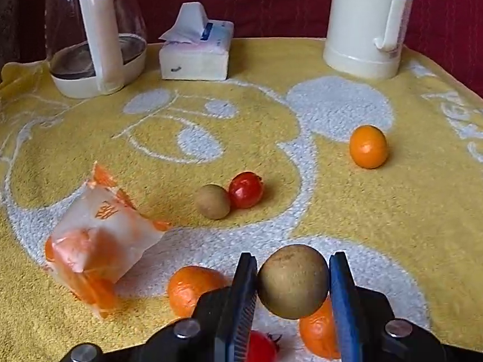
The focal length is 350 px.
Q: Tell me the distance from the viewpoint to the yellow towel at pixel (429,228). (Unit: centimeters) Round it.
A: 28
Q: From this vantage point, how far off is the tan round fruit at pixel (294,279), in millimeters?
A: 113
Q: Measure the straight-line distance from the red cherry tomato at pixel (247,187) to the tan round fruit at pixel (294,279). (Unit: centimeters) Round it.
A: 16
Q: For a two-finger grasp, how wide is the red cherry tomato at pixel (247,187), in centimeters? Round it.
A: 3
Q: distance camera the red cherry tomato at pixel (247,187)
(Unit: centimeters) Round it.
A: 27
